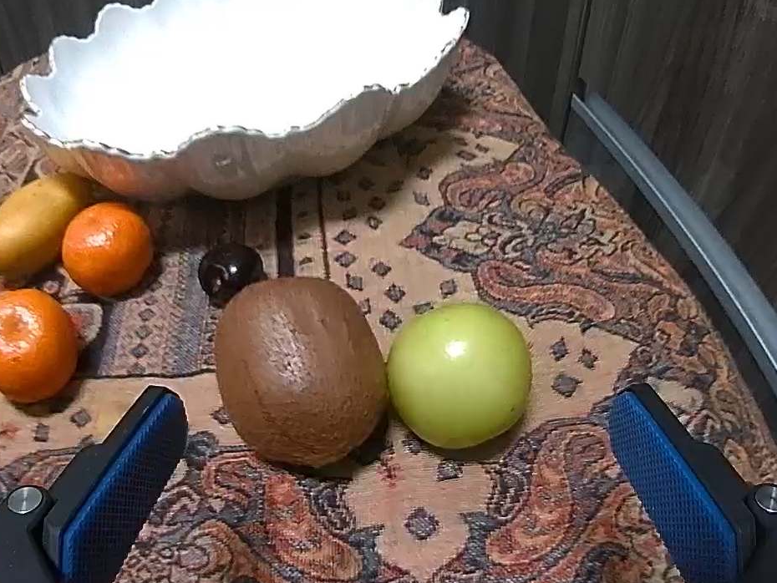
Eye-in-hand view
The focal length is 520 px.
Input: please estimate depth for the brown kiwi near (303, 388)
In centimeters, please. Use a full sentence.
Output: Along the camera's viewing axis, the brown kiwi near (303, 388) is 14.0 cm out.
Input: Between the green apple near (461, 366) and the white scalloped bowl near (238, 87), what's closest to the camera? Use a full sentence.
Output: Checking the green apple near (461, 366) against the white scalloped bowl near (238, 87), the one with less depth is the green apple.
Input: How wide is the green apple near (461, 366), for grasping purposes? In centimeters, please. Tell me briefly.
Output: Measured across, the green apple near (461, 366) comes to 4.6 cm.
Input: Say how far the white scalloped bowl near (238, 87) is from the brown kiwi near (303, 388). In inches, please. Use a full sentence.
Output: Taking depth into account, the white scalloped bowl near (238, 87) and the brown kiwi near (303, 388) are 10.8 in apart.
